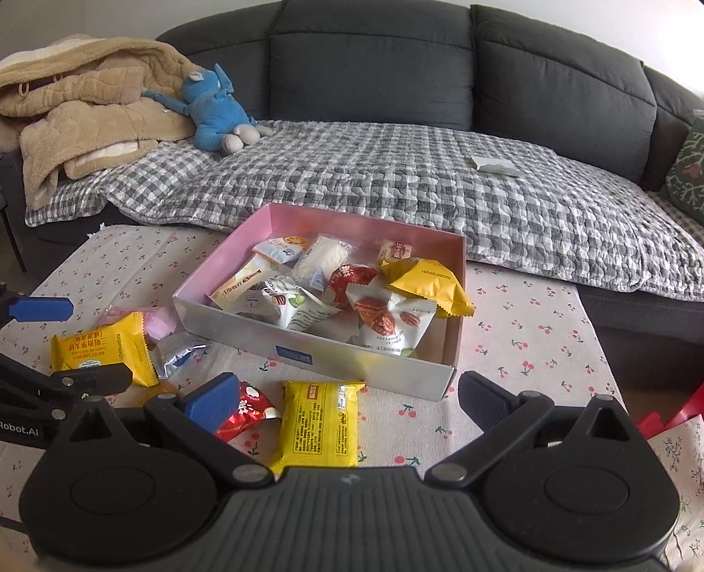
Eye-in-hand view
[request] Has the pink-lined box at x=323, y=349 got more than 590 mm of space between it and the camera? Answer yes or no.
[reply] No.
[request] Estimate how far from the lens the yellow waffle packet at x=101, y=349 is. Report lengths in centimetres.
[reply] The depth is 23.9 cm.
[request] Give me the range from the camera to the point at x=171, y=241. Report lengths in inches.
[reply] 17.9 in, roughly.
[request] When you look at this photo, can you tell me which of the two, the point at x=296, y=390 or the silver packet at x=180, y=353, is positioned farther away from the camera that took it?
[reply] That would be the silver packet at x=180, y=353.
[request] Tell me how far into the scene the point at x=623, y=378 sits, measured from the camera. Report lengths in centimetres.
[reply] Close to 51.3 cm.
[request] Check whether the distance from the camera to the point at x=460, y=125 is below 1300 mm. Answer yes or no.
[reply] Yes.
